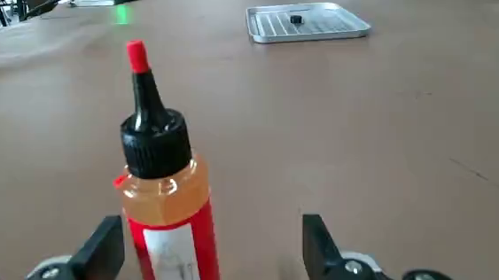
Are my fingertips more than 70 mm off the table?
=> no
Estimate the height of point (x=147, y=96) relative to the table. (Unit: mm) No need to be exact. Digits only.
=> 114
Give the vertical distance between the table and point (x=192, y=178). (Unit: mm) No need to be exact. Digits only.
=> 83
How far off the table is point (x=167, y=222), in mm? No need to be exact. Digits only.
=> 72
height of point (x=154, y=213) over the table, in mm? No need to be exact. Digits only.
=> 76
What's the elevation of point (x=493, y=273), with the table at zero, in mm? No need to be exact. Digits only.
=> 0
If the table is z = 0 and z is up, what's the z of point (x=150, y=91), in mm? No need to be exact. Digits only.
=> 115
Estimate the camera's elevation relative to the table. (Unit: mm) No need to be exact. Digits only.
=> 156
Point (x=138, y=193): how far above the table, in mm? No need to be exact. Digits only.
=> 83
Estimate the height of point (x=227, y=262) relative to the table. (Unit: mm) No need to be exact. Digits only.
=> 0
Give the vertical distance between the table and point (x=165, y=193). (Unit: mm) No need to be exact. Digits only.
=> 82
